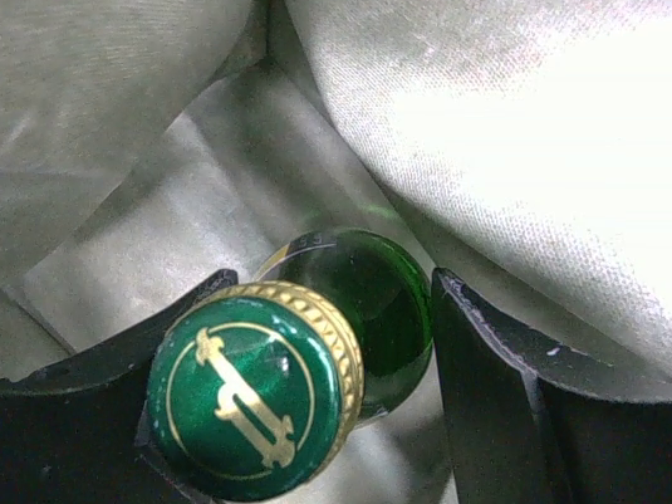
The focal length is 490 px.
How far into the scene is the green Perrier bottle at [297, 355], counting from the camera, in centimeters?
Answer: Roughly 7 centimeters.
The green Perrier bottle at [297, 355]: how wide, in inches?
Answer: Around 1 inch across.
